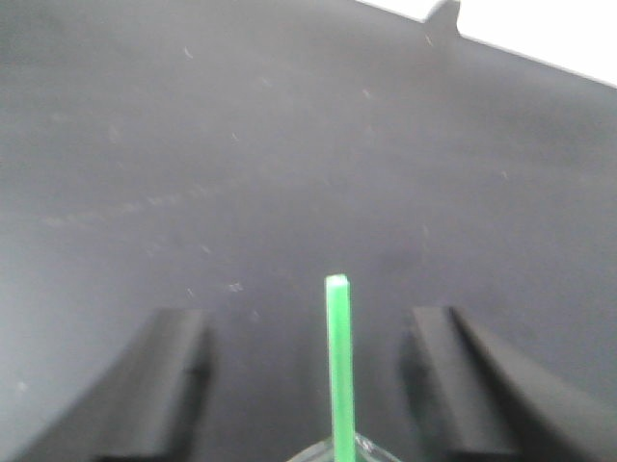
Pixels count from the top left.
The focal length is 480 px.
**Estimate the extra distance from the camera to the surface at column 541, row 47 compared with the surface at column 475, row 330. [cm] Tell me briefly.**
The surface at column 541, row 47 sits 22.7 centimetres further back.

